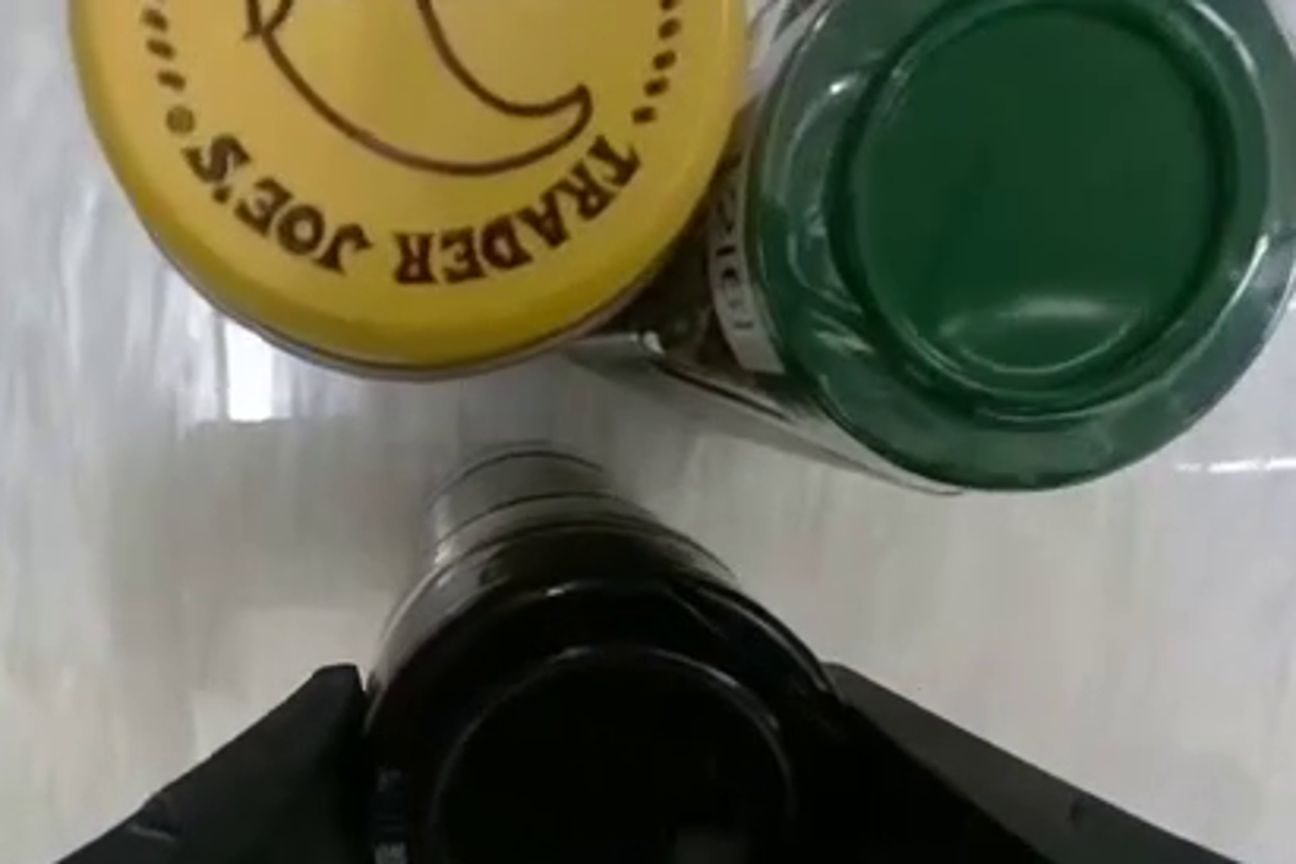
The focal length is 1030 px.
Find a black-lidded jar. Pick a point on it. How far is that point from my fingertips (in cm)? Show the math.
Where the fingertips would meet: at (606, 725), depth ~ 10.9 cm
Black-lidded jar: at (610, 834), depth ~ 8.9 cm
Forward = object depth - fingertip depth = 8.9 - 10.9 = -2.0 cm
Right of the fingertips ~ -0.2 cm
Down from the fingertips ~ 0.6 cm
Straight-line distance = sqrt(forward**2 + right**2 + down**2) = sqrt((-2.0)**2 + (-0.2)**2 + 0.6**2) = 2.1 cm
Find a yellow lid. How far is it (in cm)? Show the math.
Location: (411, 156)
Edge pixels: (118, 176), (711, 176)
Apparent span = 711 - 118 = 593 px
Physical span ~ 4.4 cm
Distance = focal length * physical span / apparent span = 1030 * 4.4 / 593 = 7.6 cm
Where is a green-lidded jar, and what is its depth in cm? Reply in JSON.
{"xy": [972, 294], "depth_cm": 7.9}
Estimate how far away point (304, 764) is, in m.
0.081
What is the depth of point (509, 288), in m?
0.076
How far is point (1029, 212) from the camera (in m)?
0.079
